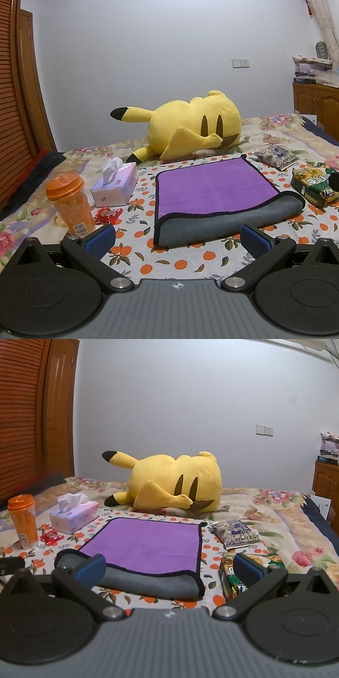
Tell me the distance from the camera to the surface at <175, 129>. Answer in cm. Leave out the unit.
71
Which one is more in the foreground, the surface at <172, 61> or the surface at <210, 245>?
surface at <210, 245>
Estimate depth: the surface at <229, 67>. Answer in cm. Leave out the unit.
159
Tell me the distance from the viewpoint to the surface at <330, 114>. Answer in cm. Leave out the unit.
116
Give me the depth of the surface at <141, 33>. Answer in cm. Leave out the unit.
145
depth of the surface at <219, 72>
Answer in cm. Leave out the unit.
161
